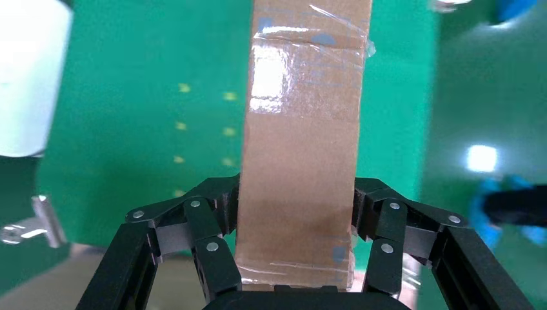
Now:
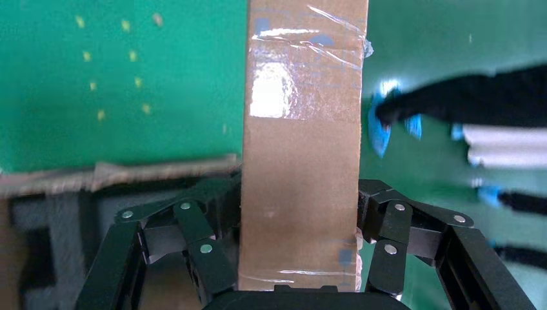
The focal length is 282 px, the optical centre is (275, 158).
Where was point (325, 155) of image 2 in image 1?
moved
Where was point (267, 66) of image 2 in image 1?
moved
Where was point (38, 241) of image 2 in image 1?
out of view
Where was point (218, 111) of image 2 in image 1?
hidden
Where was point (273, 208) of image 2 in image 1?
moved
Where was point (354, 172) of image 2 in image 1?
moved
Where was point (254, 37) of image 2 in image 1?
moved
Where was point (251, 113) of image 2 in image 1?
moved
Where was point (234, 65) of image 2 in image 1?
hidden
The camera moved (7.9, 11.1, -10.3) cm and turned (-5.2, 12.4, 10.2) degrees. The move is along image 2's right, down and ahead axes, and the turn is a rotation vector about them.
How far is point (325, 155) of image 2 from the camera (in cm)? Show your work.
Same point in image 1: it moved, so can't triangulate
Depth by eye ≈ 12.0 cm
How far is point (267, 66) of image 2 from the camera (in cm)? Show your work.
Same point in image 1: it moved, so can't triangulate
Depth by eye ≈ 11.6 cm
